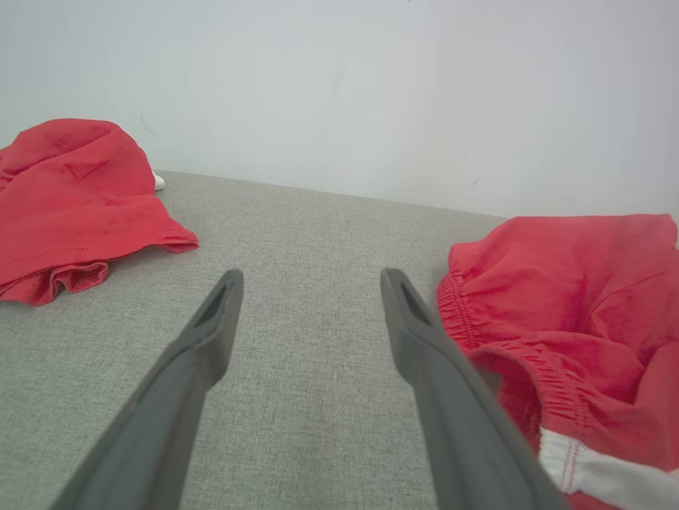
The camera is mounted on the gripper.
Distance from point x=371, y=428 to point x=74, y=354?
(1) 185 mm
(2) 404 mm
(1)
What's the camera's distance to point x=74, y=354?
(1) 48 mm
(2) 96 mm
(3) 194 mm
(4) 390 mm
(3)
I'd like the distance from the camera to point x=371, y=428.
(1) 190 mm
(2) 92 mm
(1)
is point x=199, y=353 nearer to camera compared to point x=618, y=115
(1) Yes
(2) No
(1)
